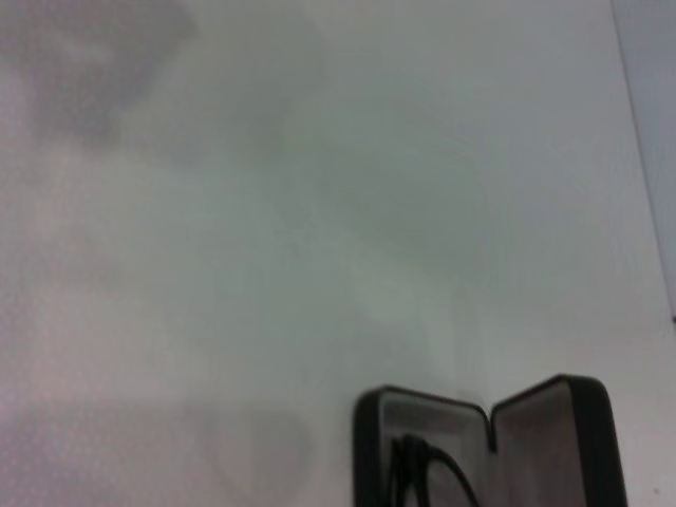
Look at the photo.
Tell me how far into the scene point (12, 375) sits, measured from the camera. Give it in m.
Around 0.171 m.
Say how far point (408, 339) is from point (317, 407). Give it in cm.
Roughly 5.7 cm.
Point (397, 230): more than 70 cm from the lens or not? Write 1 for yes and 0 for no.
0
